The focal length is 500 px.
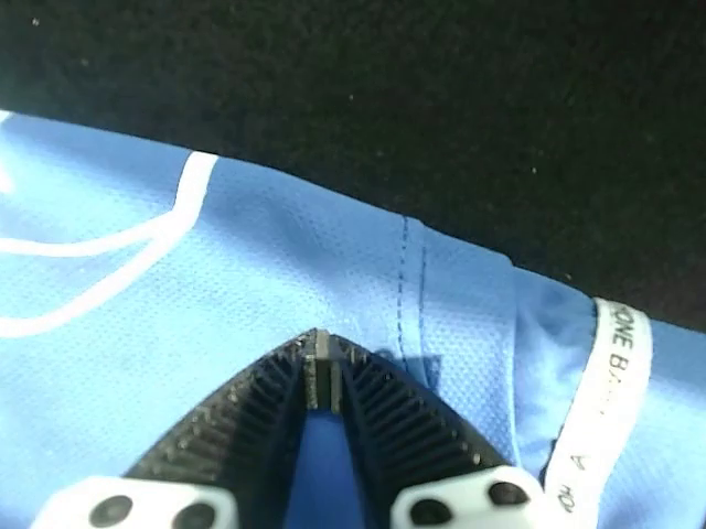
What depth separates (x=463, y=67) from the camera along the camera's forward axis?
0.407ft

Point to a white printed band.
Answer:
(601, 386)

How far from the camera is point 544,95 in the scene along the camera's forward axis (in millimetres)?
125

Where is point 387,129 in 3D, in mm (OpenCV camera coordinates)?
(10, -33, 128)

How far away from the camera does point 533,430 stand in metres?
0.12

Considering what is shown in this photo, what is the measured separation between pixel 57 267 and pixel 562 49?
0.14 m

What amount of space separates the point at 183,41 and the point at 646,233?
0.13 metres

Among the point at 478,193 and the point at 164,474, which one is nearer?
the point at 164,474

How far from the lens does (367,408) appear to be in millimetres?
102

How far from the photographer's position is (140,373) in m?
0.12

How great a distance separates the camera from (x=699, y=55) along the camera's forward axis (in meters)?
0.12

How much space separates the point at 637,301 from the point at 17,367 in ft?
0.54

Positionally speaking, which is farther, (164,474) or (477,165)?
(477,165)

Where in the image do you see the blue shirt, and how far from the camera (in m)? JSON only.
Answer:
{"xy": [222, 277], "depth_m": 0.123}

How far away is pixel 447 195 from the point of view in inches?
5.18

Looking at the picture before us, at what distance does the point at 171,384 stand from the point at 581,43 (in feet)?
0.43

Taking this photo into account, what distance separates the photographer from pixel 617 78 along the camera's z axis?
0.408ft

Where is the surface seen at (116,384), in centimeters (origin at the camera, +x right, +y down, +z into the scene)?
(-5.8, 3.2, 12.6)
